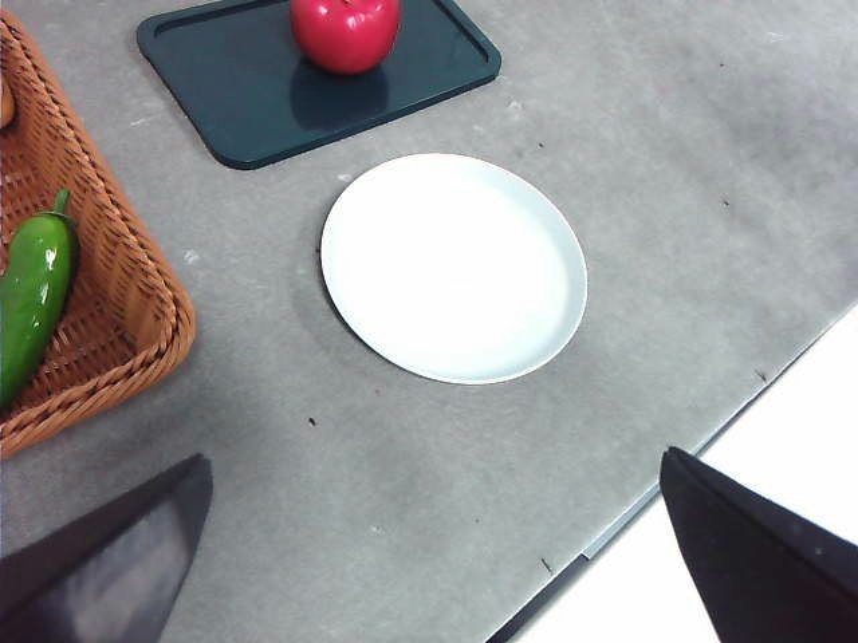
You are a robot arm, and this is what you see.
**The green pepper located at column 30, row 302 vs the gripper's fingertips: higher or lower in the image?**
higher

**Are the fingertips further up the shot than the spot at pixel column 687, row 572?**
yes

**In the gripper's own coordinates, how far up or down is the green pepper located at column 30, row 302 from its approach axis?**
down: 3.2 centimeters

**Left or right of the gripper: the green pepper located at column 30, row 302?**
left

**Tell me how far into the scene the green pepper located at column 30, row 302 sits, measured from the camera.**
32.3 centimeters

